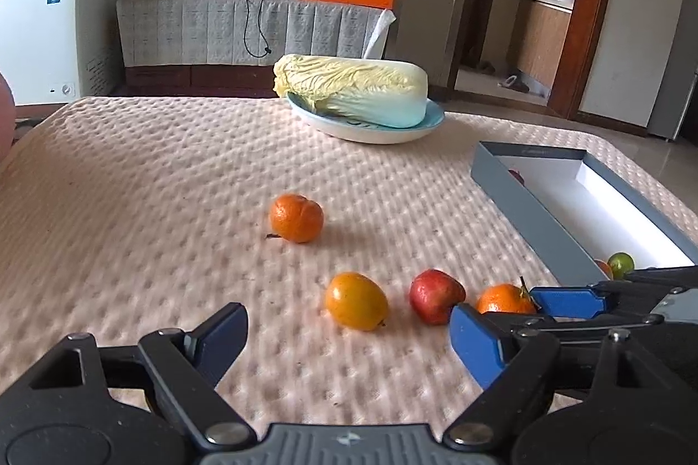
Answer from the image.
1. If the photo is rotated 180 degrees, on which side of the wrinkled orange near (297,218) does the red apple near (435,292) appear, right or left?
left
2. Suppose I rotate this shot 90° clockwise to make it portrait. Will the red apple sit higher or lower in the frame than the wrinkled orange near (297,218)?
lower
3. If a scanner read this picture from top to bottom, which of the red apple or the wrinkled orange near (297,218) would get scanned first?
the wrinkled orange
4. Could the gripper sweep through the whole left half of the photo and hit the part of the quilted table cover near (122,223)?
yes
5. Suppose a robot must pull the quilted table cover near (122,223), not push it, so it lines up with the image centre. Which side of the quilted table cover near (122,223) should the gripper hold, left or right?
right
